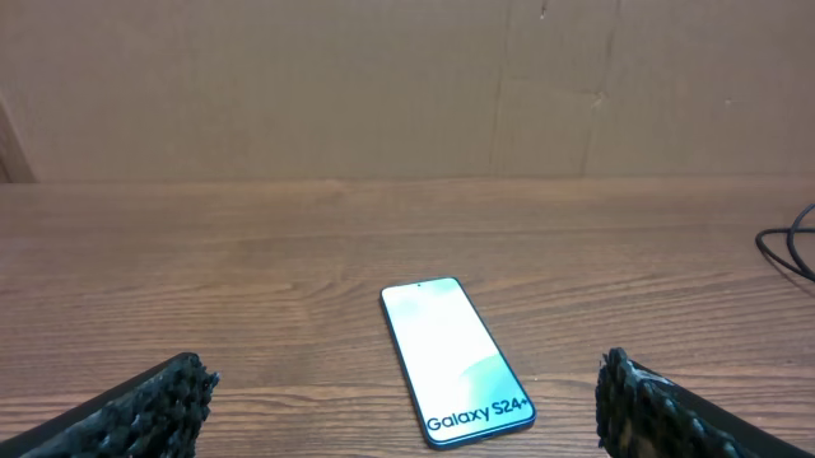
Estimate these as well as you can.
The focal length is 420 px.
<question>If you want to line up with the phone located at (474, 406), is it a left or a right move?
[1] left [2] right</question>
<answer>[2] right</answer>
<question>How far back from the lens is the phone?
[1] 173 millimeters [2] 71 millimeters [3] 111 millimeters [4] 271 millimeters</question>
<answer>[4] 271 millimeters</answer>
